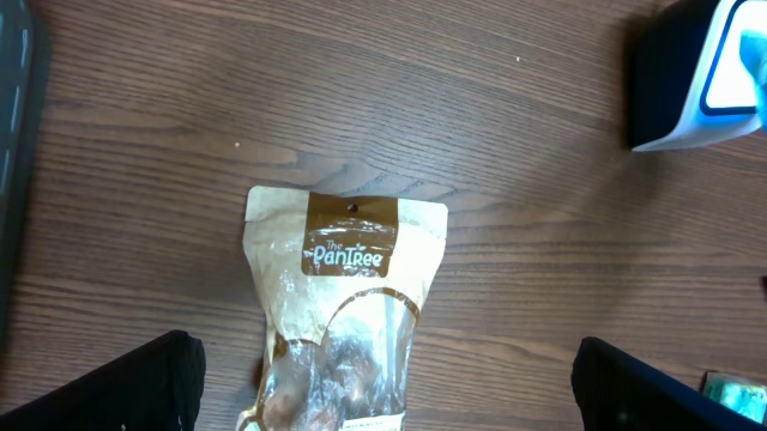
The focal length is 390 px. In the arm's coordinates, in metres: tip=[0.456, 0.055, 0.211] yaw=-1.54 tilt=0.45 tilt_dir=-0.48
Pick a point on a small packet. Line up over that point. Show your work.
Small packet: pixel (344, 253)
Where the gripper would land: (322, 245)
Error right in the image ≈ 0.017 m
Error up in the image ≈ -0.006 m
Image right, in the arm's axes = (cos(yaw), sin(yaw)) = (cos(-1.54), sin(-1.54)) = (0.031, -1.000)
Image up, in the arm's axes = (-sin(yaw), cos(yaw)) = (1.000, 0.031)
Move = error right * image right + error up * image up = 0.017 * (0.031, -1.000) + (-0.006) * (1.000, 0.031) = (-0.005, -0.017) m
New position = tip + move = (0.456, 0.055) + (-0.005, -0.017) = (0.451, 0.038) m
Length of the move = sqrt((-0.005)^2 + (-0.017)^2) = 0.018 m
Lined up already (within 0.02 m)? 0.018 < 0.02, so yes
